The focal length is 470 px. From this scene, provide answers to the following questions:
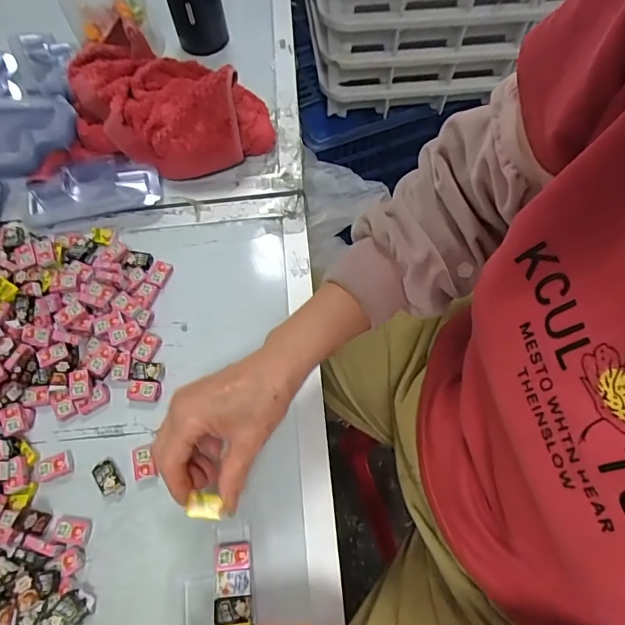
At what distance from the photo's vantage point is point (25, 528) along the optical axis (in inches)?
14.06

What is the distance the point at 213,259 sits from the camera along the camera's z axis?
1.576 feet

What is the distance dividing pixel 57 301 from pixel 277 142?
280 millimetres

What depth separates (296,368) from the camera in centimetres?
33.4

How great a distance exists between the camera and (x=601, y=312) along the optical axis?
21.0 cm

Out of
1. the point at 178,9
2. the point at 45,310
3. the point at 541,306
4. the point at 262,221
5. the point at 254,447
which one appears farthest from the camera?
the point at 178,9

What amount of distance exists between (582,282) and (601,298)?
13mm

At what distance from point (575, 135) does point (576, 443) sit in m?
0.15

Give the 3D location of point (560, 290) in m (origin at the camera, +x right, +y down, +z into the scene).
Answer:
(0.120, -0.011, 0.231)

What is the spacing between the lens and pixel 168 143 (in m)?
0.49

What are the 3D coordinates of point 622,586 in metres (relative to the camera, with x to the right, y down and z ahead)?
(0.134, 0.119, 0.203)

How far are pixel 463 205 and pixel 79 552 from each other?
1.288ft

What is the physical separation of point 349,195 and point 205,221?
0.652 feet

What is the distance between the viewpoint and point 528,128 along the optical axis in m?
0.26

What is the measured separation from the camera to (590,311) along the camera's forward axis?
215 mm

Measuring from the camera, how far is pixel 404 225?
1.144 ft

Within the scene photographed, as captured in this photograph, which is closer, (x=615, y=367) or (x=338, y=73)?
(x=615, y=367)

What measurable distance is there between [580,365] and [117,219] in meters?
0.45

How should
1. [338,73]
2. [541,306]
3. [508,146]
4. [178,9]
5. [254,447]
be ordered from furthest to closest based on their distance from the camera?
1. [338,73]
2. [178,9]
3. [254,447]
4. [508,146]
5. [541,306]

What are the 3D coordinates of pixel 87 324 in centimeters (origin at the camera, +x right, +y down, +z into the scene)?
(-20.8, 1.1, 43.8)

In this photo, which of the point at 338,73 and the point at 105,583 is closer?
the point at 105,583

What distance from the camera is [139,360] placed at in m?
0.43

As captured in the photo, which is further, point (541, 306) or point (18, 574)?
point (18, 574)
